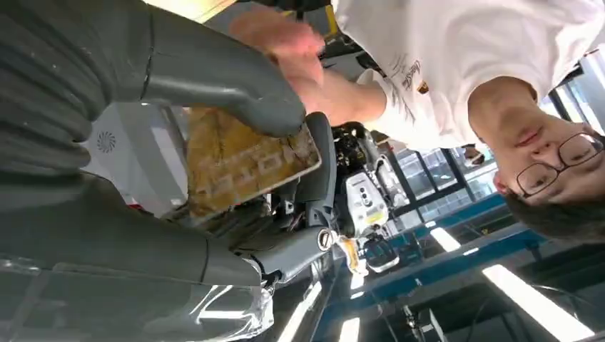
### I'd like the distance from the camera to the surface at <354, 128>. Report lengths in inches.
85.1 in

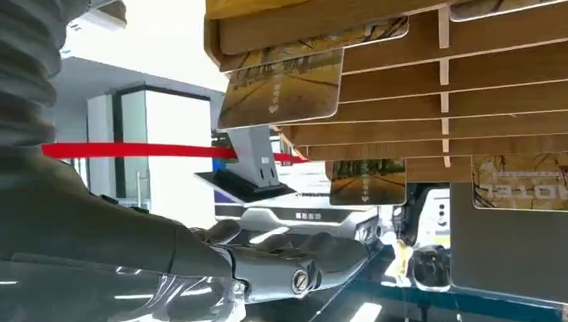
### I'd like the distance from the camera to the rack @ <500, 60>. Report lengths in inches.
5.9 in

